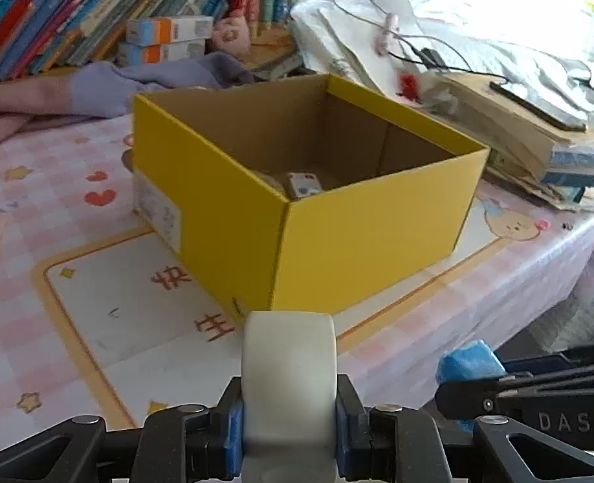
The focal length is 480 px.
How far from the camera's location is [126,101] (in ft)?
2.123

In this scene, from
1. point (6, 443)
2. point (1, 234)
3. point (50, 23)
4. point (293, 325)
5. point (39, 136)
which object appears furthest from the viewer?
point (50, 23)

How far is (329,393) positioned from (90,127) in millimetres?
595

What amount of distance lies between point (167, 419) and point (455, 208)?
369 millimetres

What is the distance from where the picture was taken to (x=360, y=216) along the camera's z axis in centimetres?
31.3

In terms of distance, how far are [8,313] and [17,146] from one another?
1.035ft

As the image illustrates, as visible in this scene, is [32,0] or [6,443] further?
[32,0]

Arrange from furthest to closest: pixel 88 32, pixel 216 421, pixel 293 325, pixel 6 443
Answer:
1. pixel 88 32
2. pixel 6 443
3. pixel 293 325
4. pixel 216 421

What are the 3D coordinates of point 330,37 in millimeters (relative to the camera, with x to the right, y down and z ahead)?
(54, -325, 722)

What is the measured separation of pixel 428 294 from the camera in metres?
0.407

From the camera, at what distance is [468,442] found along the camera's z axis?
8.9cm

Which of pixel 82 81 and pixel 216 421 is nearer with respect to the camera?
pixel 216 421

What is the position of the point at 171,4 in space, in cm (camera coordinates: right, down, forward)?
(-21.6, -41.5, 75.4)

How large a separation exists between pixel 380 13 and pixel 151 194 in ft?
2.171

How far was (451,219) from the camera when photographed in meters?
0.417

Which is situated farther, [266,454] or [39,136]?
[39,136]

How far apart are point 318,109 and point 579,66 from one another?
2.380m

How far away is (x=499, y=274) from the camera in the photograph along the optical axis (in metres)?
0.451

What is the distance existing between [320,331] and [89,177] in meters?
0.437

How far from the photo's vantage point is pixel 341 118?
20.75 inches

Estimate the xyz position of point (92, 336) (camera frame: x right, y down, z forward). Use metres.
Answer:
(-0.142, 0.064, 0.311)

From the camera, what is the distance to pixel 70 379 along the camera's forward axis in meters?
0.277

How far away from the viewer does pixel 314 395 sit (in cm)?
11.9
